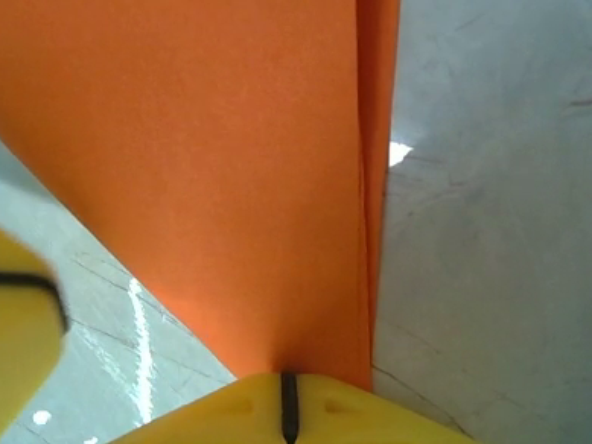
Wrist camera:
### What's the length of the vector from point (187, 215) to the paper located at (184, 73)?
Approximately 2.1 cm.

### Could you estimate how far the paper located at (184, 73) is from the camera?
Around 6.9 cm.

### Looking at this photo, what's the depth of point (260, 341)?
Around 9.0 cm.

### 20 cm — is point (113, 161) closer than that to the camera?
Yes.

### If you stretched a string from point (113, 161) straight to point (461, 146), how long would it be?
About 4.8 cm apart.

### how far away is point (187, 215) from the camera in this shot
Depth: 8.2 cm.

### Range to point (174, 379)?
Point (174, 379) sits about 11.6 cm away.

